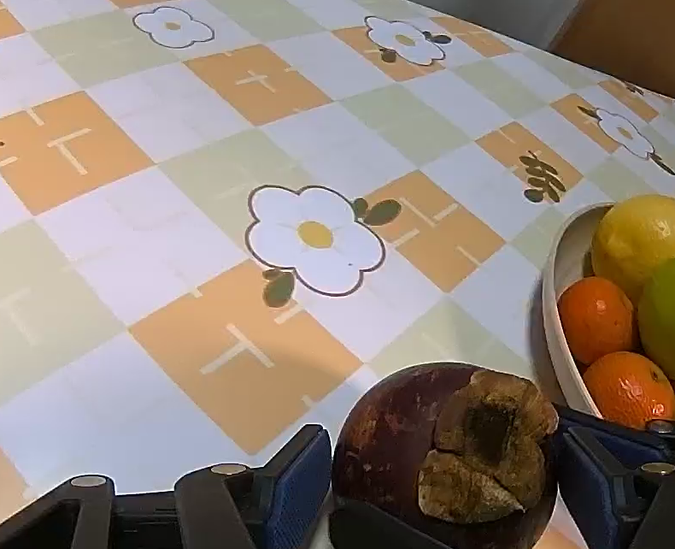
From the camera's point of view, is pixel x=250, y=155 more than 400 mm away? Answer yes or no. No
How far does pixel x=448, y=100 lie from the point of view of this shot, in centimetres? Roughly 35.9 cm
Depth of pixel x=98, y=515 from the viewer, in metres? Roughly 0.089 m
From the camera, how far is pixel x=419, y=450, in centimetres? Roughly 13.0 cm
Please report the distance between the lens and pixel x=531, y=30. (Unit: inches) Roughly 47.7 in
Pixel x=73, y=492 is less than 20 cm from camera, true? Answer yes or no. Yes
